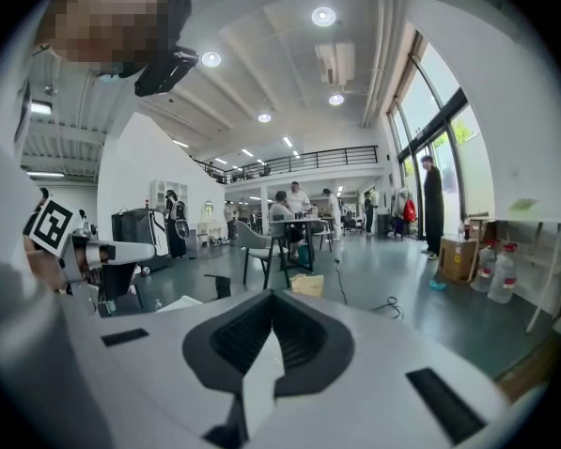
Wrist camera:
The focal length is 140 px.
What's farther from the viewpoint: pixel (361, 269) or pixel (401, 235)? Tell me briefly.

Farther: pixel (401, 235)

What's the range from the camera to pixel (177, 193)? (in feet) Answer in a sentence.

It's roughly 11.2 ft from the lens.

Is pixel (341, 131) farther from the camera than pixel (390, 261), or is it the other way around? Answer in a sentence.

Pixel (341, 131) is deeper.

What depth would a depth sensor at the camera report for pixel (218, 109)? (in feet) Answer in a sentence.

I'd estimate 17.7 ft.

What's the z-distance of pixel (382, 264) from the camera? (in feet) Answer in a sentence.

The depth is 6.5 ft.

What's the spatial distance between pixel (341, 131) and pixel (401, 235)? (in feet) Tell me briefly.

roughly 16.9 ft

